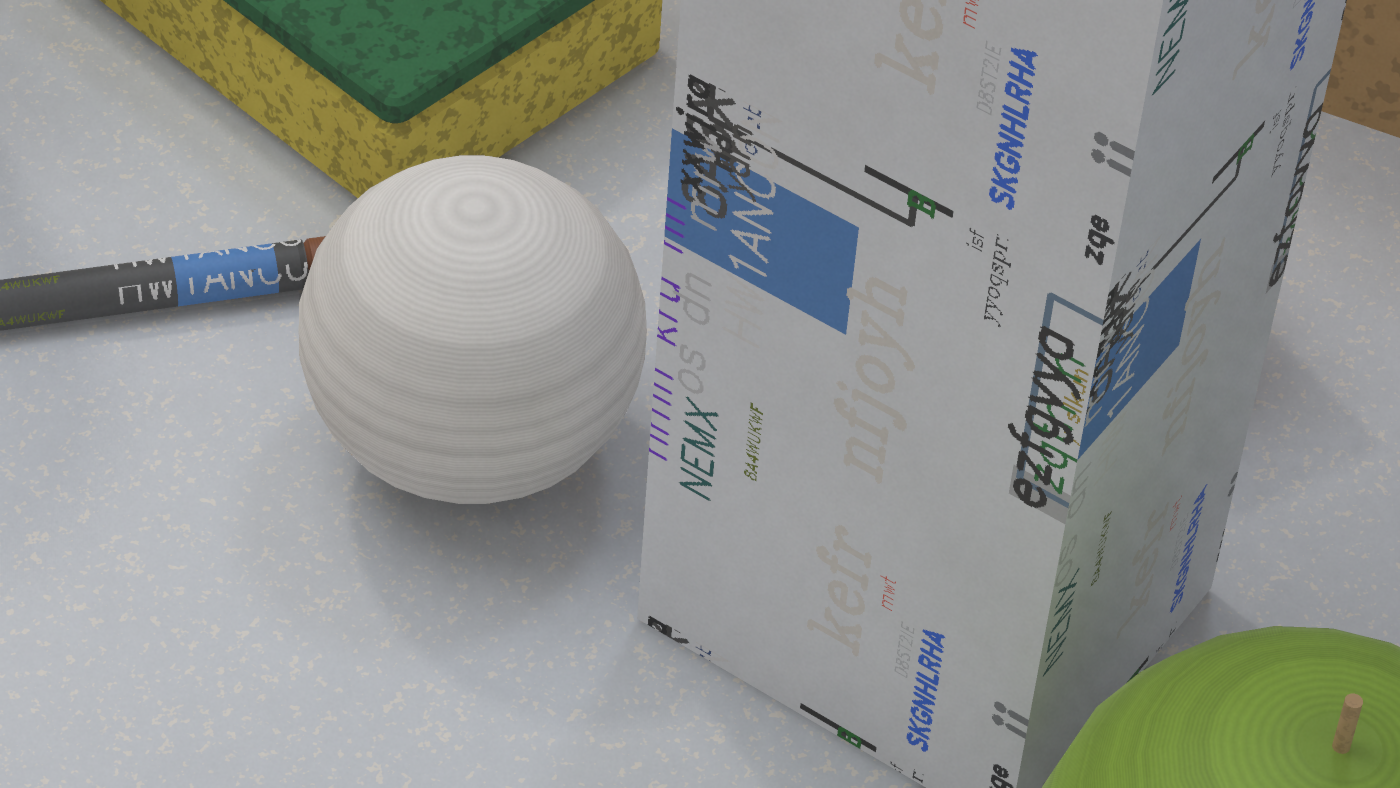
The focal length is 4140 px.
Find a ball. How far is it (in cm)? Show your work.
Location: (472, 330)
Edges: (473, 156), (473, 503)
Size in pixels = 503 - 156 = 347 px
Physical size ≈ 5.6 cm
Depth = focal length × physical size / size in pixels = 4140 × 5.6 / 347 = 66.8 cm
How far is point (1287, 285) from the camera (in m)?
0.732
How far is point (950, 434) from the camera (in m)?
0.595
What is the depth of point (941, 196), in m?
0.565
